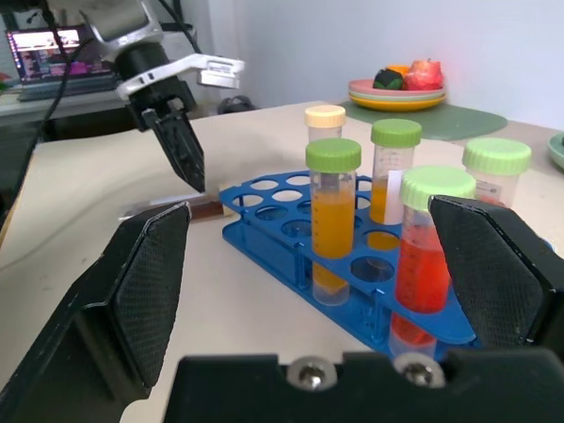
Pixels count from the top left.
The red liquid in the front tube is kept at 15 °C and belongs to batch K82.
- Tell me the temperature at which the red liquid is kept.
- The red liquid is kept at 15 °C.
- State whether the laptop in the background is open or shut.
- The laptop is open.
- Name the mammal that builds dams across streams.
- The beaver
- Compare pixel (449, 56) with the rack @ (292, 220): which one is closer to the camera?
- The rack @ (292, 220)
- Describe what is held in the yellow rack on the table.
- The rack is blue, not yellow, and it holds capped tubes, some with orange or red contents.
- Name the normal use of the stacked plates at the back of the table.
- Serving food
